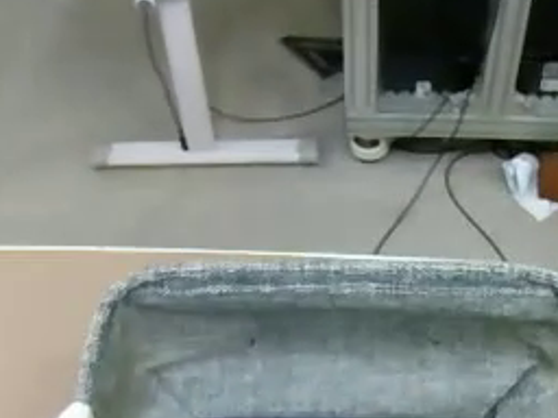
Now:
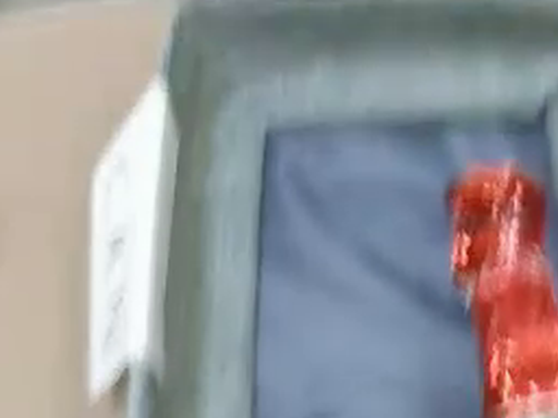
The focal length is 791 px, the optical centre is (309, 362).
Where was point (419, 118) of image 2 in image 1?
out of view
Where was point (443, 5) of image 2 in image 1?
[392, 309]
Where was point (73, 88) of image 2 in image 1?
[3, 344]
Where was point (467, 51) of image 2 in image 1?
[415, 352]
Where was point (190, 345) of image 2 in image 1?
out of view
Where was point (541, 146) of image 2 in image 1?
out of view
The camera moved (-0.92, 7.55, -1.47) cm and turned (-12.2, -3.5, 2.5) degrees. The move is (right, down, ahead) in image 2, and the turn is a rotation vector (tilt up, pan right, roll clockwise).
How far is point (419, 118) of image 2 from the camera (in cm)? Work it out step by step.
Match in image 1: out of view, so can't triangulate
Depth ≈ 42.4 cm
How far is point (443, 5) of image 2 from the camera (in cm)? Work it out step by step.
Match in image 1: (392, 309)
Lens distortion: too large to triangulate
Depth ≈ 36.7 cm
